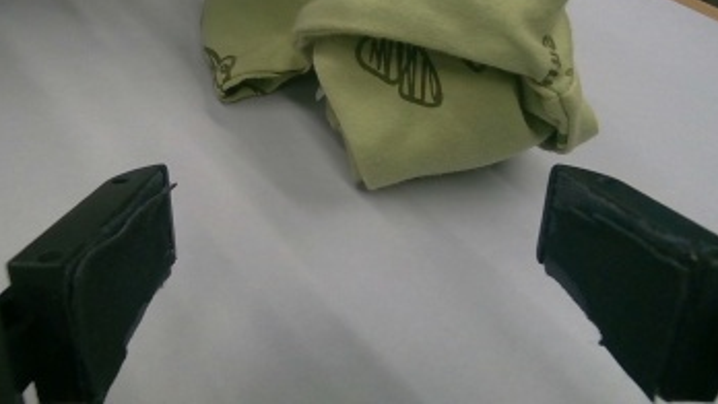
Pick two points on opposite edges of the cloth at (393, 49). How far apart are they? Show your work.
Physical size ≈ 13.4 cm
Endpoints: (205, 49), (572, 49)
Size in the image = 572 - 205 = 367 px
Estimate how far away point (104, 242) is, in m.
0.07
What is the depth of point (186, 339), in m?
0.12
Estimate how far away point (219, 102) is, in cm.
18.5
